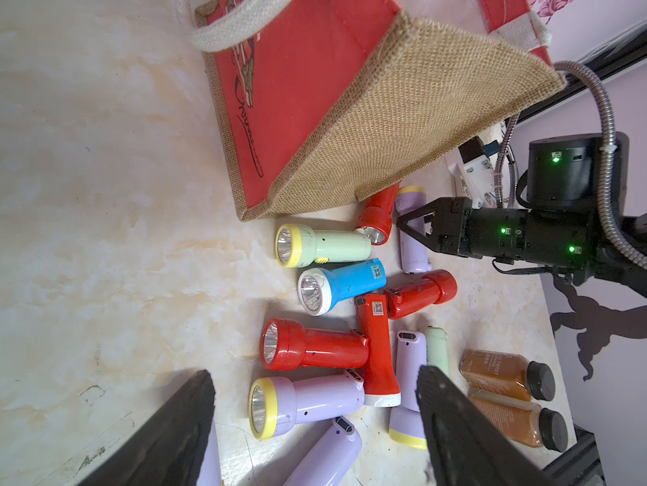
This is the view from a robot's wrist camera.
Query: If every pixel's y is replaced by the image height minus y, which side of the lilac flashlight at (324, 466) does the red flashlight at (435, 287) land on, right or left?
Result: right
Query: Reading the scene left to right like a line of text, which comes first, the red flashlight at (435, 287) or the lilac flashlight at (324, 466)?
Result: the lilac flashlight
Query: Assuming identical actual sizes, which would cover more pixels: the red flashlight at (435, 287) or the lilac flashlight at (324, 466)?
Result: the lilac flashlight
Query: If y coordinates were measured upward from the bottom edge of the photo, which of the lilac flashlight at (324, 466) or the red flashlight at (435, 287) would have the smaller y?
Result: the lilac flashlight
